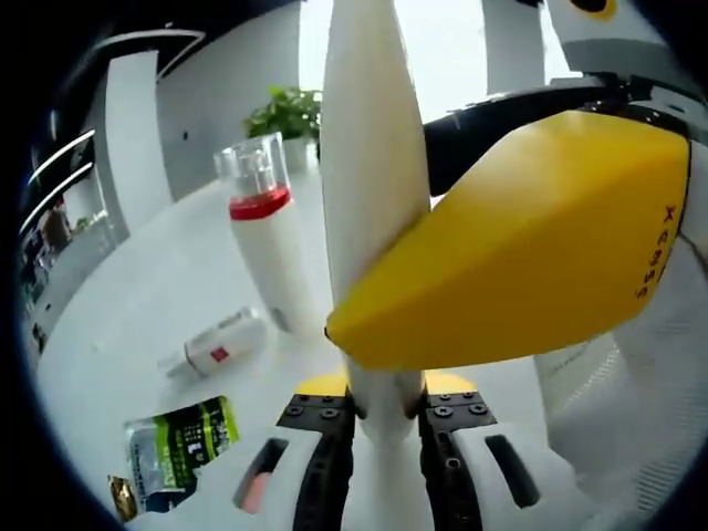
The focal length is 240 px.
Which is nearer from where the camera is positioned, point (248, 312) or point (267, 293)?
point (267, 293)

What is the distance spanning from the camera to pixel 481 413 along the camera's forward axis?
0.066 meters

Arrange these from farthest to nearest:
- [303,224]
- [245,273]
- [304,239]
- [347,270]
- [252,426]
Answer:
1. [303,224]
2. [304,239]
3. [245,273]
4. [252,426]
5. [347,270]

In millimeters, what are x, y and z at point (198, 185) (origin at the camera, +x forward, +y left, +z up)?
(2153, 2214, 1086)

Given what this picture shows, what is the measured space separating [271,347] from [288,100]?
88.0 cm

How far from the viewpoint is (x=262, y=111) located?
64.4 centimetres

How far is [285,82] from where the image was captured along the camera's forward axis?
157.2 centimetres

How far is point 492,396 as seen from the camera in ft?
0.478

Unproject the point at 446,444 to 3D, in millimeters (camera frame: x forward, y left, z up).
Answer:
(55, -21, -52)

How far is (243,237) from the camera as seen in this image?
0.432 ft

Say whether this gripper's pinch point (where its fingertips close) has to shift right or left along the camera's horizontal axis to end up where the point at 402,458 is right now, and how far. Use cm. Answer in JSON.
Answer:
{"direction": "right", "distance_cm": 1.9}

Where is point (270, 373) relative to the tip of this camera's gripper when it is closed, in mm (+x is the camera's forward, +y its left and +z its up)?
(46, 86, -34)

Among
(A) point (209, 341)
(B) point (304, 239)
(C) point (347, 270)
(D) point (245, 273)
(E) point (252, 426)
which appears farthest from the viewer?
(B) point (304, 239)

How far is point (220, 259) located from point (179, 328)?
0.478 ft

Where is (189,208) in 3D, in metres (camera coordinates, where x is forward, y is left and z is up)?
(0.603, 0.649, 0.223)

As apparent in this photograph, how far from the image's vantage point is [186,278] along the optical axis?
0.282 meters

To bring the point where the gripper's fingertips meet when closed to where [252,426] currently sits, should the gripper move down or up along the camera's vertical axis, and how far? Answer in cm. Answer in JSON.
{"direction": "down", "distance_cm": 6.5}

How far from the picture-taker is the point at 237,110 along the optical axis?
1.689 meters

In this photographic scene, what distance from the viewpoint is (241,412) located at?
0.453 ft

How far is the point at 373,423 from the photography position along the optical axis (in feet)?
0.267

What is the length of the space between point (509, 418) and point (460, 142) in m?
0.180

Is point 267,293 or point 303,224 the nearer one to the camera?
point 267,293

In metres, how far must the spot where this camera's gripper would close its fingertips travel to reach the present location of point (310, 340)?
0.095

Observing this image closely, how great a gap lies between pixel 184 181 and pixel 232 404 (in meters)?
3.293

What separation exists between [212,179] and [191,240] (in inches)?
101.33

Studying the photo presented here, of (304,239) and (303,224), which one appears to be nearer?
(304,239)

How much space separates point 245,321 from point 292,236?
94 millimetres
